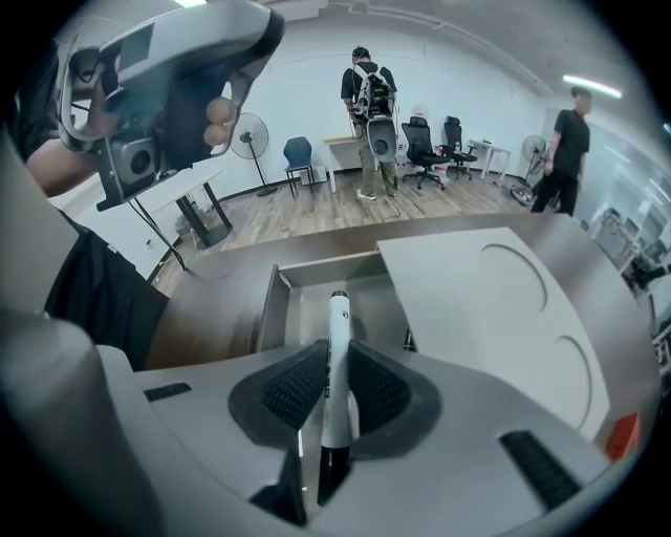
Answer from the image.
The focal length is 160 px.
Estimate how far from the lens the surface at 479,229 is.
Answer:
Approx. 0.22 meters.
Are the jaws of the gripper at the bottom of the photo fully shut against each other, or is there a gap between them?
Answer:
Partly open, with a gap
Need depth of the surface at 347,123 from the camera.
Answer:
Approx. 2.16 meters.
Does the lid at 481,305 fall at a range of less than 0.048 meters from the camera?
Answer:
No.
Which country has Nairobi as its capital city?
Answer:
Kenya
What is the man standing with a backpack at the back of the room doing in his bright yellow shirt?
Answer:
His shirt is black, not yellow; he's just standing
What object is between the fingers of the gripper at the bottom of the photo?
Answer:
A white marker pen
